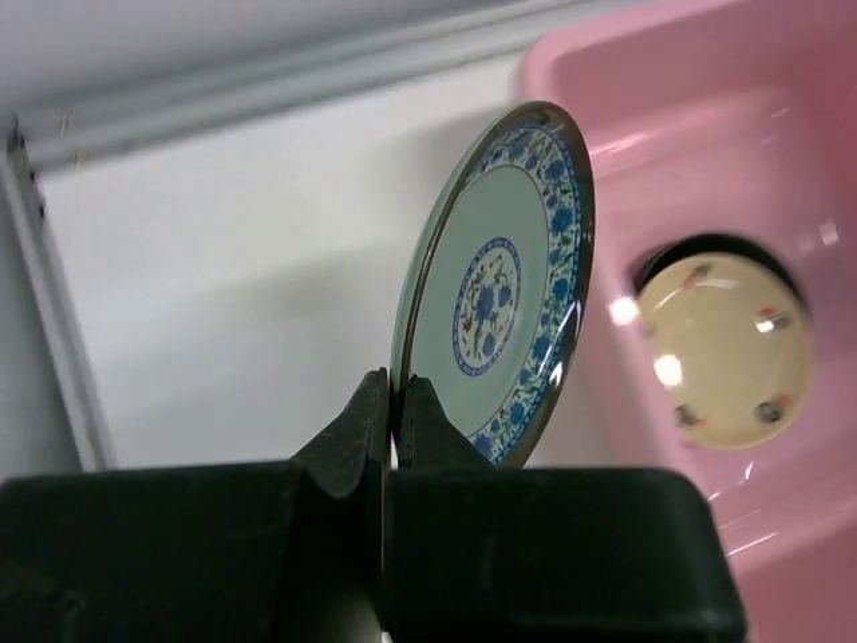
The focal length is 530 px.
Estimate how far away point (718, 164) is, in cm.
45.0
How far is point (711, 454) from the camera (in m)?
0.431
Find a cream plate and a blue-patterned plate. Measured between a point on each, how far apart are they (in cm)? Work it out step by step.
Cream plate: at (730, 334), depth ≈ 41.2 cm
Blue-patterned plate: at (489, 318), depth ≈ 18.8 cm
Gap in the image plane ≈ 21.5 cm
Depth gap = 41.2 − 18.8 = 22.4 cm
Distance = √(gap in the image plane² + depth gap²) = √(21.5² + 22.4²) = 31.0 cm
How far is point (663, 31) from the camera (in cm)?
31.4
